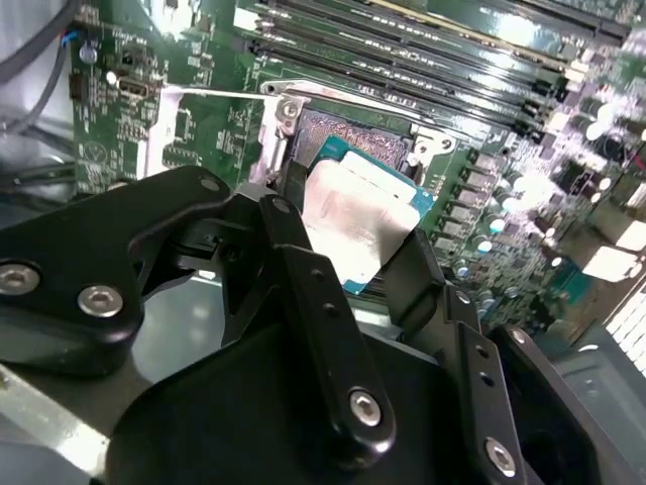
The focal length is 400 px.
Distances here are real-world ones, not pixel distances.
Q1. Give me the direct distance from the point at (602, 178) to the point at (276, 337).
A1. roughly 208 mm

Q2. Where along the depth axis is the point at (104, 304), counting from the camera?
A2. About 63 mm from the camera.

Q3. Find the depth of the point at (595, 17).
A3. 171 mm.

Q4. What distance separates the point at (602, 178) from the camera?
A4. It's 206 mm away.

